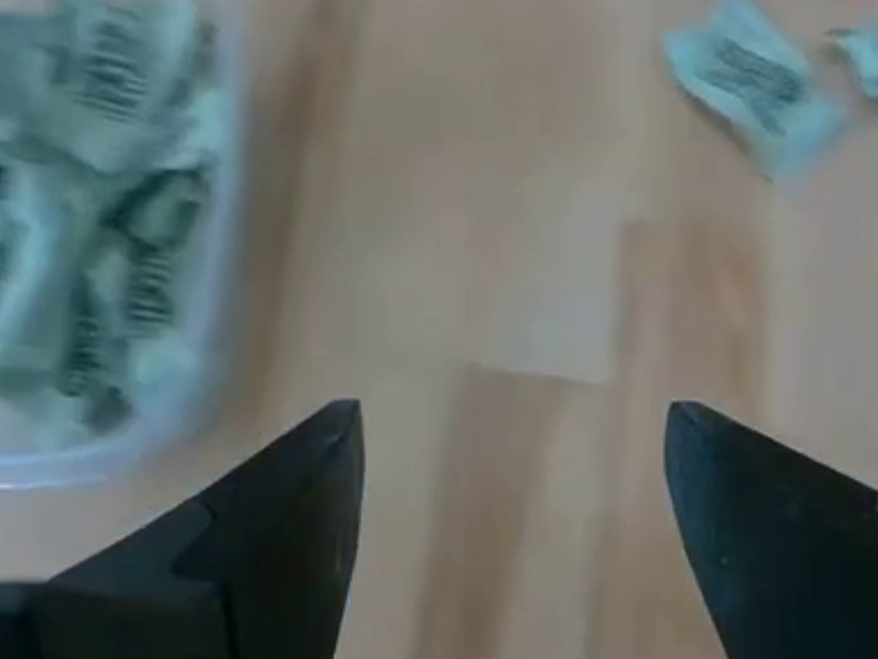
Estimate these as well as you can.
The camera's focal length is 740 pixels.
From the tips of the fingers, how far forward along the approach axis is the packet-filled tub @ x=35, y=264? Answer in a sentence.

The along-axis distance from the fingertips to the packet-filled tub @ x=35, y=264 works out to 7 cm.

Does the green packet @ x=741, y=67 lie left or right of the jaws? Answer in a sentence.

Horizontally, the green packet @ x=741, y=67 is offset from the gripper to the right.

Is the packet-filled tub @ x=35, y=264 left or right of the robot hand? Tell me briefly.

Measured against the claw, the packet-filled tub @ x=35, y=264 lies left.

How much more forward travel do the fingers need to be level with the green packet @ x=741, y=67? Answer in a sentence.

For the fingertips to be even with the green packet @ x=741, y=67, the arm must advance 14 cm.

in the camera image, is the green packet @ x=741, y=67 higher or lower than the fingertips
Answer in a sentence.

In the camera image, the green packet @ x=741, y=67 appears higher than the fingertips.

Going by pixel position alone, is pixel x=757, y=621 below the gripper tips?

Yes.

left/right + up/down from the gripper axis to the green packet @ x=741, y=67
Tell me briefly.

Move the gripper 8 cm right and 5 cm up.

